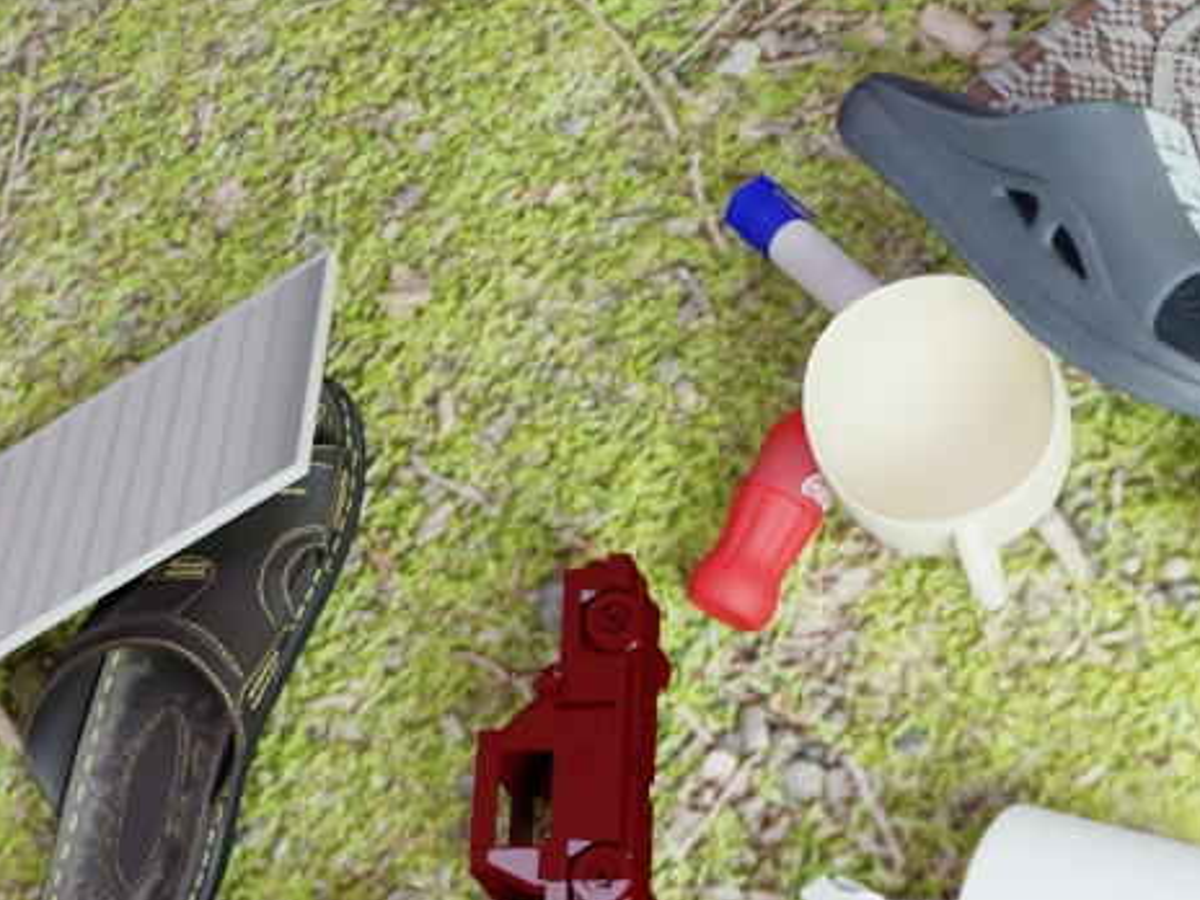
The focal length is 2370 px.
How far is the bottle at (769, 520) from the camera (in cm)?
95.1
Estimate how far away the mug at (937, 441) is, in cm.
90.0
